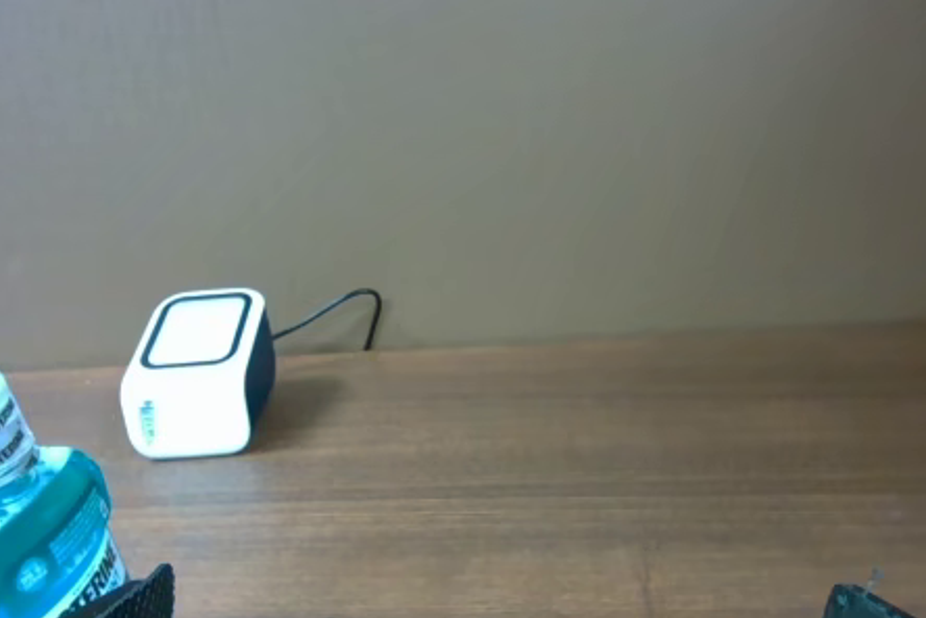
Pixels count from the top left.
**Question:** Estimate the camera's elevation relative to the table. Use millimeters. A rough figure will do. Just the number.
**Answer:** 257

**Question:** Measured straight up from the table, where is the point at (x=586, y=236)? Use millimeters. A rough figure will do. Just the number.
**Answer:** 95

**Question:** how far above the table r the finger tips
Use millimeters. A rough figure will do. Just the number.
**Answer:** 184

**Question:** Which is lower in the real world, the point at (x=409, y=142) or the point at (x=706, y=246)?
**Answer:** point at (x=706, y=246)

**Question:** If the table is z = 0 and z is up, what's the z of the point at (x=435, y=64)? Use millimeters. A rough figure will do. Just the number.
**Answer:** 242

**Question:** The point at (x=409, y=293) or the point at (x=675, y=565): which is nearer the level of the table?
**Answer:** point at (x=675, y=565)

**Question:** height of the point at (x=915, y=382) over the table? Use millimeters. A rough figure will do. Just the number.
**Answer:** 0

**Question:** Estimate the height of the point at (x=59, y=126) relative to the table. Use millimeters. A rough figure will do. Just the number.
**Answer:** 217

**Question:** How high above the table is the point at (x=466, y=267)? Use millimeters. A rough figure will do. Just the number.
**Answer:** 73

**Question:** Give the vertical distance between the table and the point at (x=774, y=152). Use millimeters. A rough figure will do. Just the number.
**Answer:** 157

